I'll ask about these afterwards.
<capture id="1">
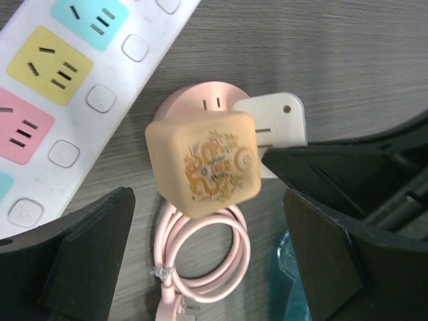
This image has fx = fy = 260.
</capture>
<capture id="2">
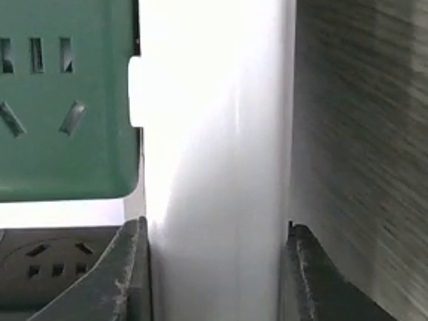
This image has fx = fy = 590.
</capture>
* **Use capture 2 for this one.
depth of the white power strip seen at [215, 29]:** 0.106 m.
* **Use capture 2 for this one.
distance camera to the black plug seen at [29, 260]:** 0.184 m.
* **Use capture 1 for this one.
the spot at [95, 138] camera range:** 0.171 m.
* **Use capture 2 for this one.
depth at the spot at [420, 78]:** 0.126 m.
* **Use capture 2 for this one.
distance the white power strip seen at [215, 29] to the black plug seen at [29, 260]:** 0.112 m.
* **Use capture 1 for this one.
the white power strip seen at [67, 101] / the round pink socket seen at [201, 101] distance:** 0.092 m.
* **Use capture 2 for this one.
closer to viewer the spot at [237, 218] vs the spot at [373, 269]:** The spot at [237, 218].
